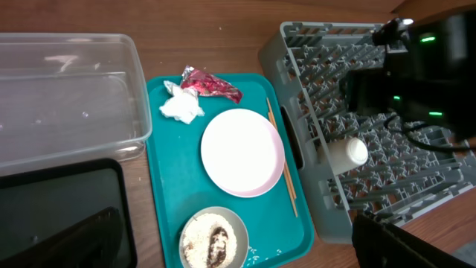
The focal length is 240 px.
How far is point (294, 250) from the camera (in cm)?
49.8
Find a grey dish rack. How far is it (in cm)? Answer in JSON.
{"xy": [409, 179], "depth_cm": 65.0}
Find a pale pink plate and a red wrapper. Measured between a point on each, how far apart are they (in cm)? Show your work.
Pale pink plate: pixel (242, 142), depth ≈ 52.4 cm
Red wrapper: pixel (210, 85), depth ≈ 51.4 cm
Difference in the image plane ≈ 13.7 cm
Depth difference = 52.4 - 51.4 = 1.0 cm
Distance = sqrt(difference in the image plane^2 + depth difference^2) = sqrt(13.7^2 + 1.0^2) = 13.7 cm
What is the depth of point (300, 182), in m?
0.55
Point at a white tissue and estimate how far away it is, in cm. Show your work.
Position in the image: (181, 108)
Edge pixels: (177, 119), (187, 88)
Size in the image = sqrt((187 - 177)^2 + (119 - 88)^2) = 33 px
True size ≈ 6.7 cm
Depth = focal length * true size / size in the image = 240 * 6.7 / 33 = 48.7 cm
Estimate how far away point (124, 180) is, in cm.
42.4
